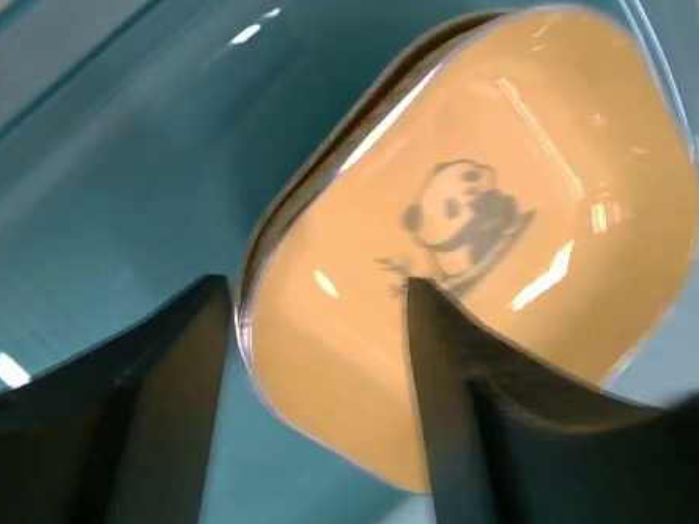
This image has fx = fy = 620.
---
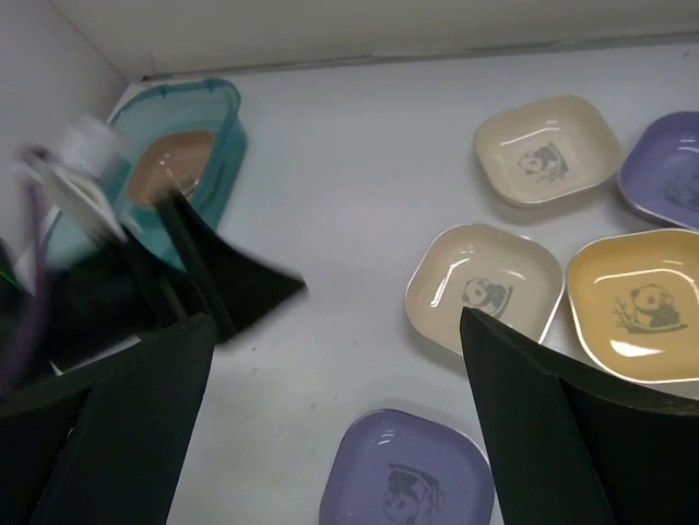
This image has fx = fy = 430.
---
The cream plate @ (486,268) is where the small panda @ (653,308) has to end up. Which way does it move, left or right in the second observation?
left
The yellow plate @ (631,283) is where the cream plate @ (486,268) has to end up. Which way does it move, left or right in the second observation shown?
right
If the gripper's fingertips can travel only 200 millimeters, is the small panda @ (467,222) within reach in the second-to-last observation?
yes
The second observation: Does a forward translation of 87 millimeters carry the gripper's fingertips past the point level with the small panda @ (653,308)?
no
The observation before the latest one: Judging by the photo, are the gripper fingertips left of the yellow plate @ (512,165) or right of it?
left
